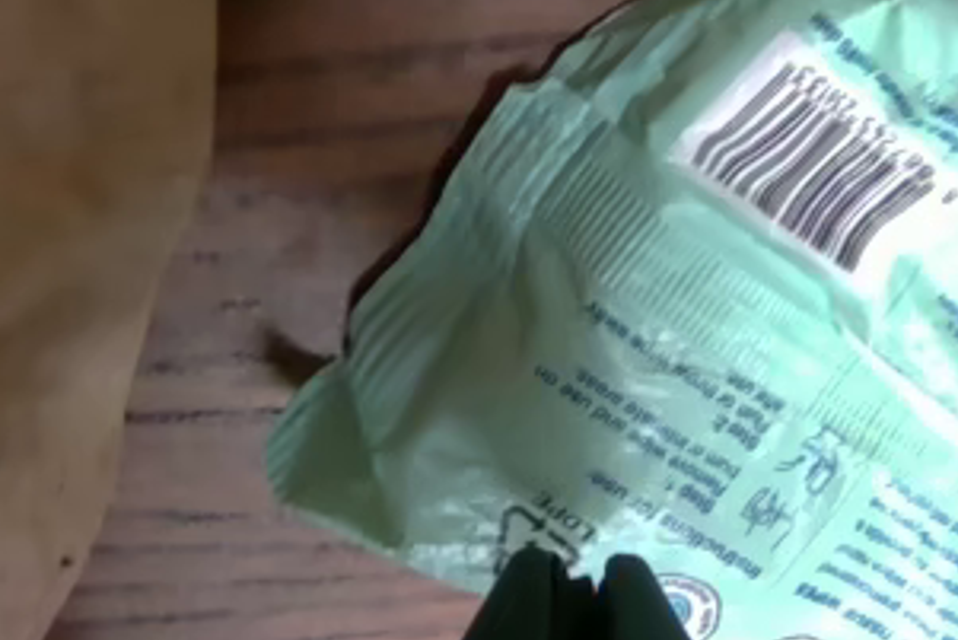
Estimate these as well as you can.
Input: Would the barcode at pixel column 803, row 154 turn out narrow enough for fingers spreading to 3 centimeters? Write 1 for yes and 0 for no.
Output: 1
Input: The small green packet remains still. In the picture, must the barcode travel down or up to get to it?
Output: down
Input: Say right or left: which way should the barcode move to be centred horizontally in this photo?
Output: left
Input: Please say which way the small green packet must be moved horizontally for it to be centred in this photo.
Output: left
